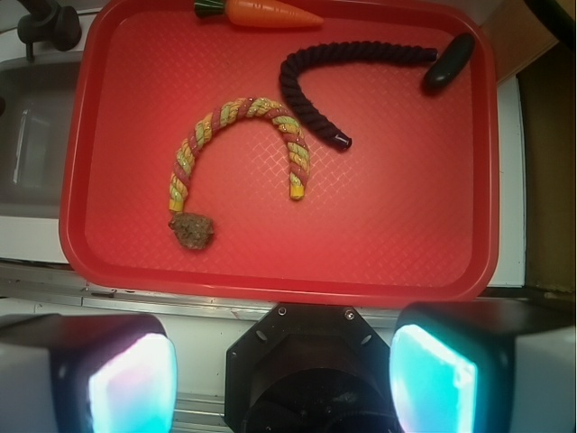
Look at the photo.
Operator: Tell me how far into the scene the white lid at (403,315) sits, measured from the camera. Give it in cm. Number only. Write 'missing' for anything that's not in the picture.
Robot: missing
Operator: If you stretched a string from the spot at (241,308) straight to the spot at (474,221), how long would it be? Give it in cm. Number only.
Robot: 23.5
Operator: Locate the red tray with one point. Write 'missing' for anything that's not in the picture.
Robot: (405,234)
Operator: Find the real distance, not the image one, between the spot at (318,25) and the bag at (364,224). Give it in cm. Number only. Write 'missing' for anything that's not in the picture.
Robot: missing
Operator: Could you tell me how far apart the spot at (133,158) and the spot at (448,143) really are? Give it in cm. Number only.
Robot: 30.7
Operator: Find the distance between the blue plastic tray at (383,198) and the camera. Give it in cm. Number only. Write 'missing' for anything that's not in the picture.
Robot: missing
